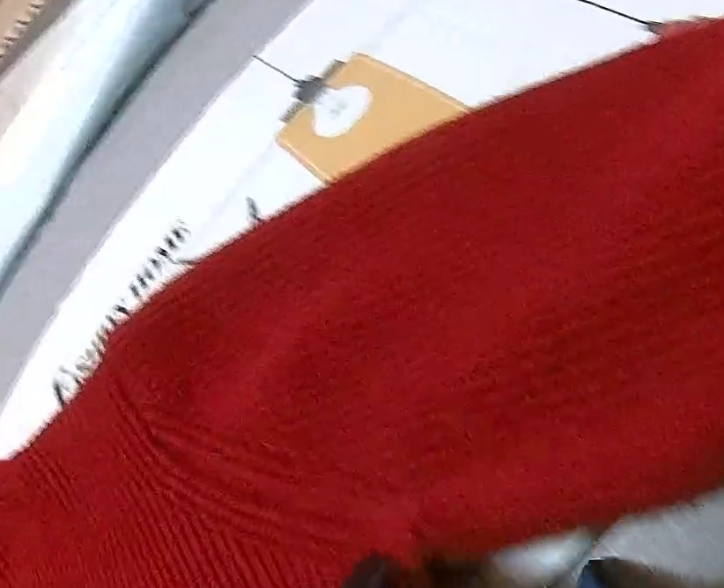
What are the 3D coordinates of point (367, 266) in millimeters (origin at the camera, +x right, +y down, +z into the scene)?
(2, -9, 224)

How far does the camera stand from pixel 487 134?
0.221 m

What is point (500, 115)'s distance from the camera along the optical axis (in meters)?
0.222

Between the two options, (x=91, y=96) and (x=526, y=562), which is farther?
(x=91, y=96)

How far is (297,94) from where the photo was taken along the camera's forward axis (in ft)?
1.163

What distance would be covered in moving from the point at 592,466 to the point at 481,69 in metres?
0.191

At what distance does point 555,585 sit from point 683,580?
0.119ft

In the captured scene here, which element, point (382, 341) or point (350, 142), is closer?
point (382, 341)

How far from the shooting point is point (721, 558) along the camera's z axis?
14.6 cm

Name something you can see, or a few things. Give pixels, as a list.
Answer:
- red knit garment (581, 251)

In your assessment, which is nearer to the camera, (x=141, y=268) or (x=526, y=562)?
(x=526, y=562)

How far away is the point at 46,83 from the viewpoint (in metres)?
0.602

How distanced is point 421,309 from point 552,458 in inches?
2.53

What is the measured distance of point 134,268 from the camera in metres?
0.378

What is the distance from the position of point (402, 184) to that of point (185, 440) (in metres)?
0.123

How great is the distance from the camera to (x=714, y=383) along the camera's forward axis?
153mm

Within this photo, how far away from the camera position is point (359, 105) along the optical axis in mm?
319

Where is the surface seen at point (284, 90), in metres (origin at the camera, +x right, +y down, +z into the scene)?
(-0.047, -0.117, 0.365)
